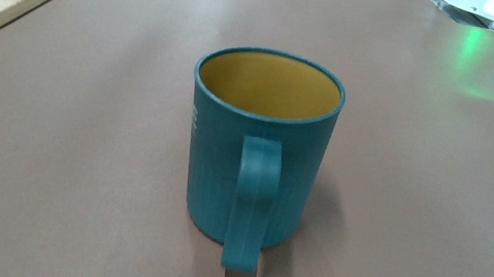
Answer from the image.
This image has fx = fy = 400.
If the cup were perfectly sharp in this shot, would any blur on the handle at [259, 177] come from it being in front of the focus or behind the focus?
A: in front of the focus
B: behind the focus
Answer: A: in front of the focus
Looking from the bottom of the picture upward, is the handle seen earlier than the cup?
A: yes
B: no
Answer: A: yes
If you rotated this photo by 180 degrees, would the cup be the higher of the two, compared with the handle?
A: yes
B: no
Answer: B: no
